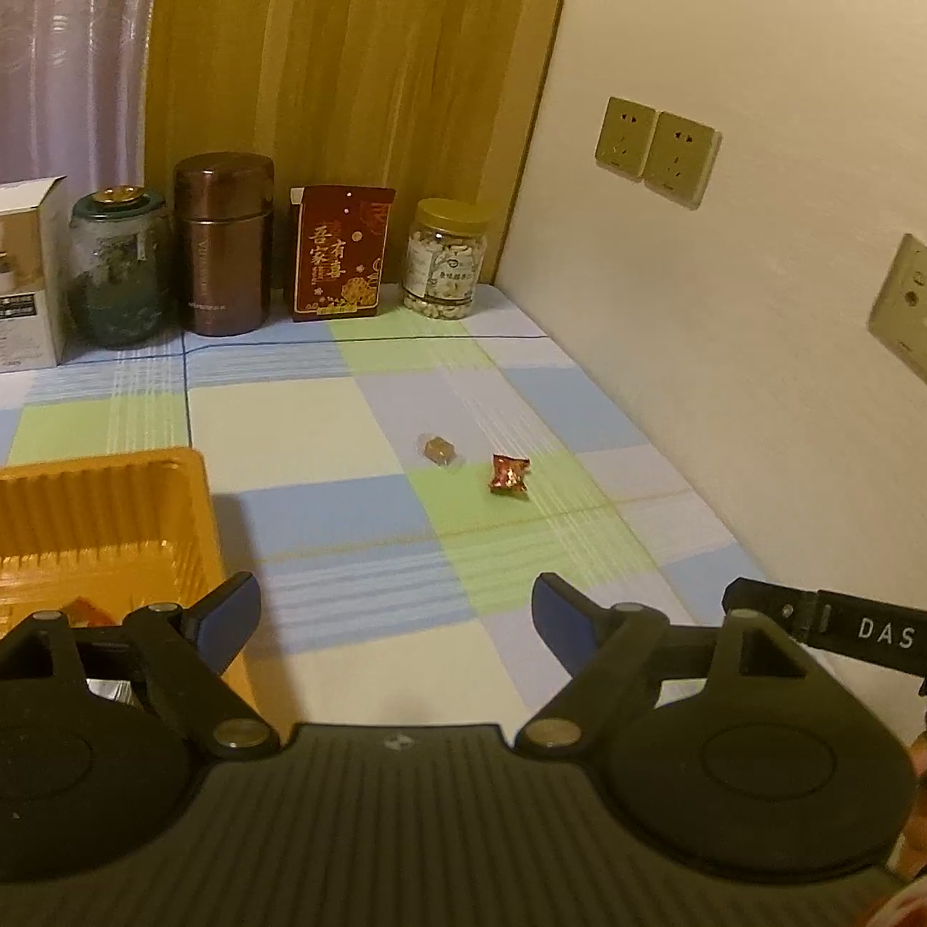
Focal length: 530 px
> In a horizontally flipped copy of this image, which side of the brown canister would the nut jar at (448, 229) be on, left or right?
left
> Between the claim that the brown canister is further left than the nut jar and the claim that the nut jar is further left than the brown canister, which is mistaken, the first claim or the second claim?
the second claim
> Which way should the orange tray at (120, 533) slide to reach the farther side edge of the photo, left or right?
right
